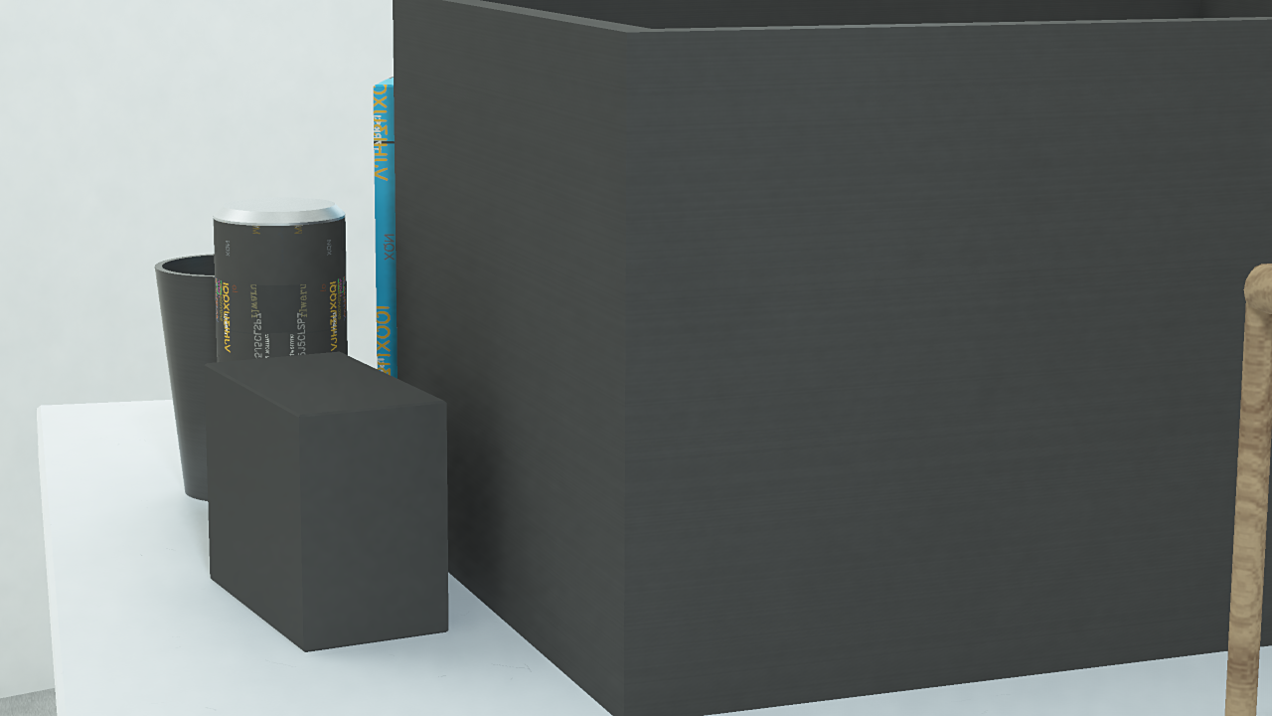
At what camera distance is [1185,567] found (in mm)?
881

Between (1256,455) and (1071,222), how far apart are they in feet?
0.760

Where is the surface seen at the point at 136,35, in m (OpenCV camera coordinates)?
(-0.659, -0.426, 3.360)

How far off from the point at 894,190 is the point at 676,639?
0.160 meters

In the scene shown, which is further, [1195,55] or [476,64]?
[476,64]

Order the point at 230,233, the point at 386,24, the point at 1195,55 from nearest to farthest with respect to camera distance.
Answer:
1. the point at 1195,55
2. the point at 230,233
3. the point at 386,24

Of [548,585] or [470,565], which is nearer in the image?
[548,585]

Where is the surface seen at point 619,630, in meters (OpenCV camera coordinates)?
(-0.005, 0.087, 0.811)

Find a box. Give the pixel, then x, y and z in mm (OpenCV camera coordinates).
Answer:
(328, 498), at (-106, 49, 880)

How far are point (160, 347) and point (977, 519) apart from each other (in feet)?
8.905

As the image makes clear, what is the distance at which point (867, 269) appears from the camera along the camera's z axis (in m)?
0.815

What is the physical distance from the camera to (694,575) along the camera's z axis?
0.812 m

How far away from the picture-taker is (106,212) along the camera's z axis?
337.5cm

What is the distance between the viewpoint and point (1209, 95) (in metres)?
0.850

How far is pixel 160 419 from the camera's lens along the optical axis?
125.7 cm

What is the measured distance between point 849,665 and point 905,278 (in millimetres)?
129

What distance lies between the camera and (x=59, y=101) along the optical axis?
3311 millimetres

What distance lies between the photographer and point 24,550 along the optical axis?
11.094ft
